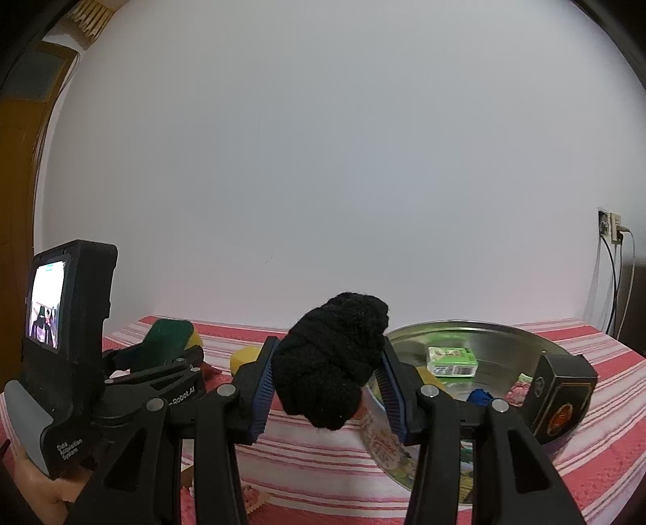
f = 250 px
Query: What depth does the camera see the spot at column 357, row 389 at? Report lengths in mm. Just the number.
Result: 94
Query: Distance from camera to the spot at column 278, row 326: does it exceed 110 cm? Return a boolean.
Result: False
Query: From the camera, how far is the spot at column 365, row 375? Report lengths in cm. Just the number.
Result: 9.7
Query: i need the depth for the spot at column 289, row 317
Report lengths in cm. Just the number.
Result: 49.8
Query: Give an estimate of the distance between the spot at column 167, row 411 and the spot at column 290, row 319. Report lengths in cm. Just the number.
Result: 44.0
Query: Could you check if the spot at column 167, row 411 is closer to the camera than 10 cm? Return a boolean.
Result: True
